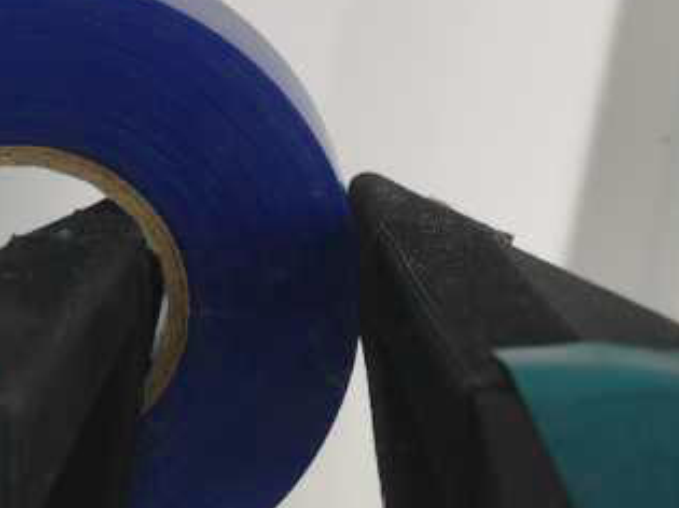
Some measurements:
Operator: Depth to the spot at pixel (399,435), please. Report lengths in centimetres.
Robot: 12.8 cm
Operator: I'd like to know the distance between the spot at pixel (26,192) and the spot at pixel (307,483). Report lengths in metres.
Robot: 0.066 m
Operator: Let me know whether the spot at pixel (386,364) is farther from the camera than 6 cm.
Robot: yep
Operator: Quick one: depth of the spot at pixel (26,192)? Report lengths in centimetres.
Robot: 21.3 cm
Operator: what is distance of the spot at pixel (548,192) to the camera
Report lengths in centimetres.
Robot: 22.7 cm
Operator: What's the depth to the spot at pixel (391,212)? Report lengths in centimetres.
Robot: 13.6 cm
